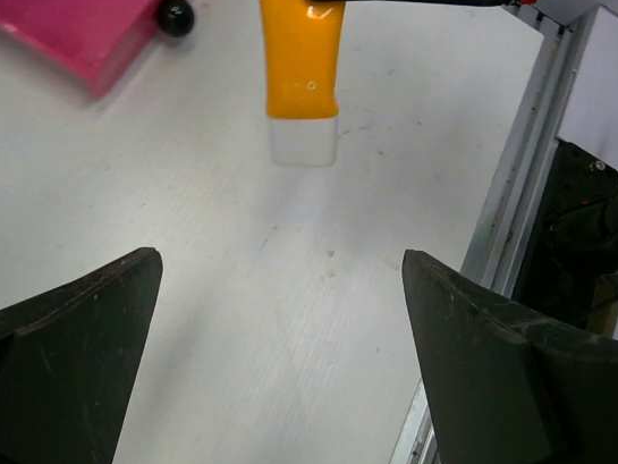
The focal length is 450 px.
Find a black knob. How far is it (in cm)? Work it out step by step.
Pixel: (176, 17)
Endpoints: (158, 7), (193, 25)
Size in the image = √((193 − 158)² + (25 − 7)²) = 39 px
Real size ≈ 2.8 cm
Distance = focal length × real size / size in the image = 450 × 2.8 / 39 = 32.3 cm
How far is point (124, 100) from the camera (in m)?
0.339
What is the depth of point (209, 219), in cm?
33.2
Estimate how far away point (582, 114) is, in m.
0.449
